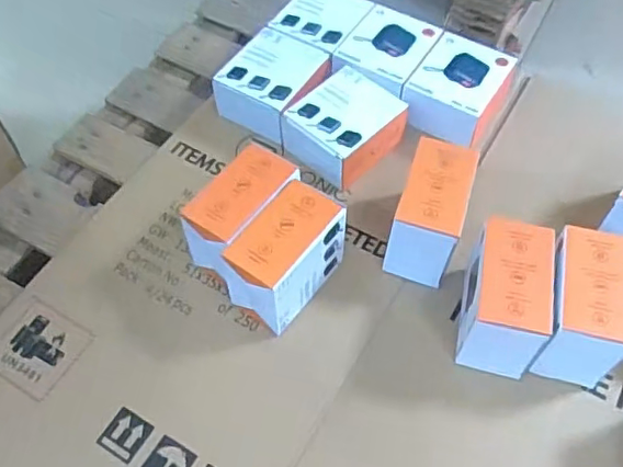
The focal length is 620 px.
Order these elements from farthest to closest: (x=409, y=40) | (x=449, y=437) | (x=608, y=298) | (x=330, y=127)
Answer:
(x=409, y=40), (x=330, y=127), (x=449, y=437), (x=608, y=298)

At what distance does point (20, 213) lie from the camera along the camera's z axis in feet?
2.346

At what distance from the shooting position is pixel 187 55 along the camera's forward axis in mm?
872

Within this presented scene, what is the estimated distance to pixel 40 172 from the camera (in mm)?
756

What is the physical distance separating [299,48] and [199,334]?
37.7cm

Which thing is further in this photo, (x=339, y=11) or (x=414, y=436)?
(x=339, y=11)

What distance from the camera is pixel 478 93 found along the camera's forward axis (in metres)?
0.728

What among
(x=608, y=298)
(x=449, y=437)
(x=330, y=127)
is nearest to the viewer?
(x=608, y=298)

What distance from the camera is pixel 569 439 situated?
56.4 cm

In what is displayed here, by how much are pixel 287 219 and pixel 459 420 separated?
0.253m

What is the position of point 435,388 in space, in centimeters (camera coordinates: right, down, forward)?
(12.3, 15.3, 61.0)

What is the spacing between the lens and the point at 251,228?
22.82 inches

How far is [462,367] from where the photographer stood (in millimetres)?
615

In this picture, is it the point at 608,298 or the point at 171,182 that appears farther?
the point at 171,182

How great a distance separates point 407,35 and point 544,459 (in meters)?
0.515

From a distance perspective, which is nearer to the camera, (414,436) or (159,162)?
(414,436)

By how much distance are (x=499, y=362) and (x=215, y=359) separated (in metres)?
0.276

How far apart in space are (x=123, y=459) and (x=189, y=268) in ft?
0.672

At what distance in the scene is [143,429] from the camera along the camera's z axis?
0.582 meters

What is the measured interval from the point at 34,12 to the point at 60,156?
2.094 ft

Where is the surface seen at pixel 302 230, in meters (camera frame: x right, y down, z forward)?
(-0.009, -0.003, 0.574)

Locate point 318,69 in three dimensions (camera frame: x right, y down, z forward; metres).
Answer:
(0.009, -0.202, 0.760)

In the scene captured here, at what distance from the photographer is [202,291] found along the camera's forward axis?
658mm
